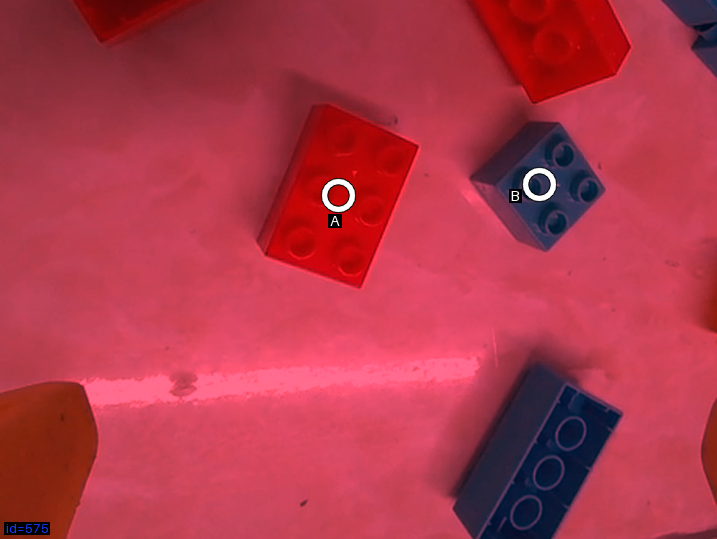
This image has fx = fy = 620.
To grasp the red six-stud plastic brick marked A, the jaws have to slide left.
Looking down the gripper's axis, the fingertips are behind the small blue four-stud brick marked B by 0.113 m.
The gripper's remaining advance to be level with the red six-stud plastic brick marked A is 0.093 m.
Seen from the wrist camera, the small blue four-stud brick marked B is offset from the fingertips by 0.045 m right.
